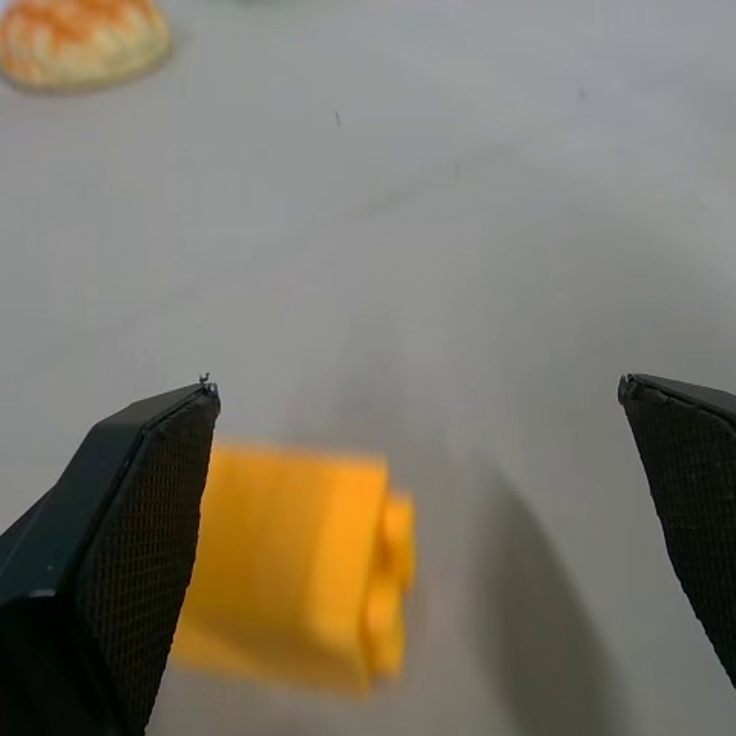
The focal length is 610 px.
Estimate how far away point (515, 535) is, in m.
0.141
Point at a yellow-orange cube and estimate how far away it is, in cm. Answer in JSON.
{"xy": [301, 560], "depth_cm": 10.3}
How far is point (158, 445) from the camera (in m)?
0.074
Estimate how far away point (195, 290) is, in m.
0.219
